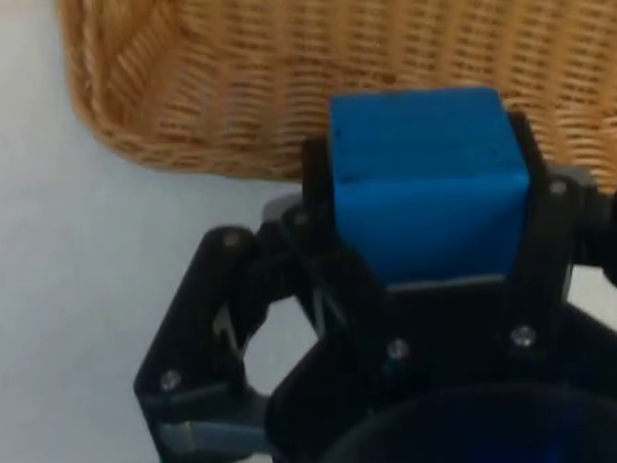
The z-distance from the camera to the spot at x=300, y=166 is 13.3 in.
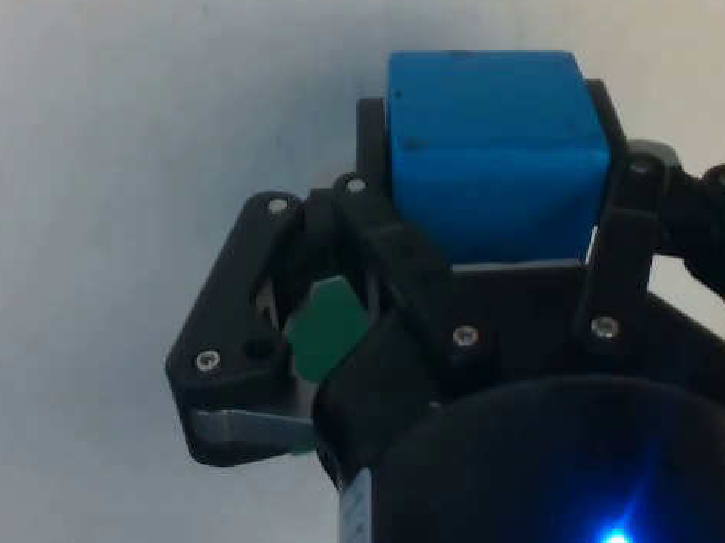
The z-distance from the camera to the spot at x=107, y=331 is 16.1 in.
